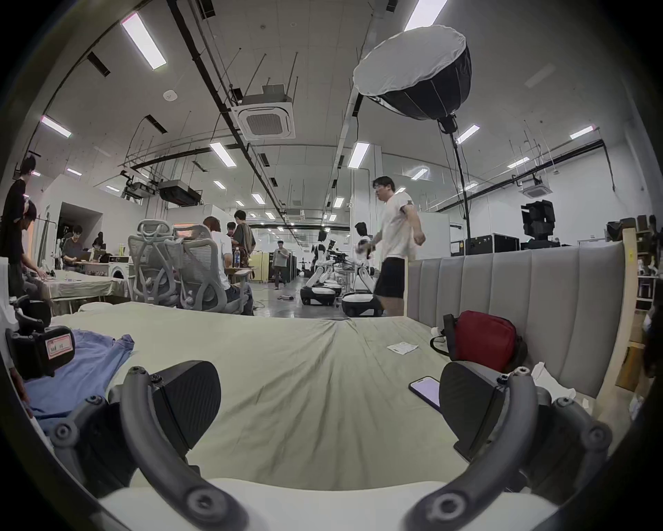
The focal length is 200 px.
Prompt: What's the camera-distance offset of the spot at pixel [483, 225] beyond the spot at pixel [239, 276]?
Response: 3.96 m

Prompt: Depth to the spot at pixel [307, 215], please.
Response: 7.93 m

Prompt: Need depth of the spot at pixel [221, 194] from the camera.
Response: 6.80 m

